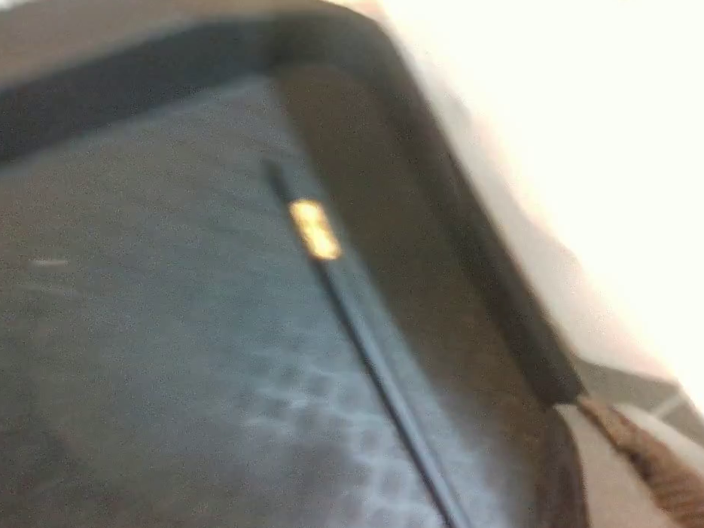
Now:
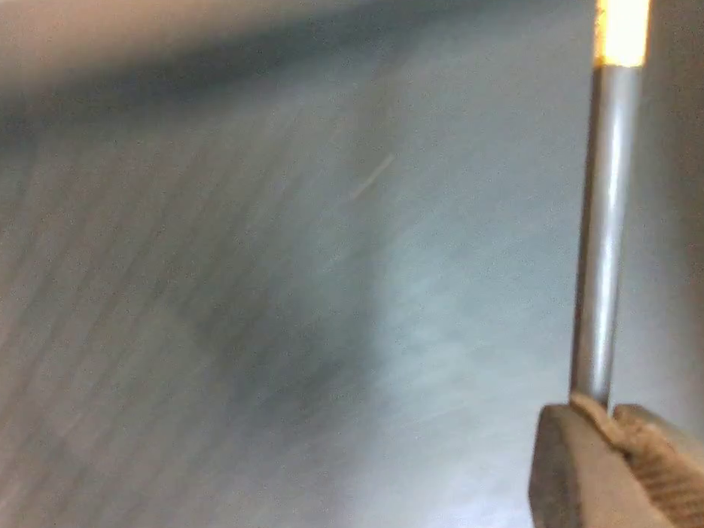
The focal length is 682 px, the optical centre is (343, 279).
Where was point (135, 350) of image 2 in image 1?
out of view
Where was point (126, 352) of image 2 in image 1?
out of view
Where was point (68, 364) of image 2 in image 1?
out of view
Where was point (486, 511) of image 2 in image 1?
out of view
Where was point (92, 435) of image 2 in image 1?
out of view
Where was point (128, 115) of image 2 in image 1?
out of view
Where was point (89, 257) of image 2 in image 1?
out of view
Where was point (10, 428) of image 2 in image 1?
out of view
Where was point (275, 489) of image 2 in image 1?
out of view
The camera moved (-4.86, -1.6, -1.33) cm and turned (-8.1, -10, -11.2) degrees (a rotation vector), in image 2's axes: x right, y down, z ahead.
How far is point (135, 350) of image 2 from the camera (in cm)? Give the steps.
In image 1: out of view, so can't triangulate
Depth ~ 23.6 cm
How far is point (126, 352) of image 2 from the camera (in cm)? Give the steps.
In image 1: out of view, so can't triangulate
Depth ~ 23.6 cm
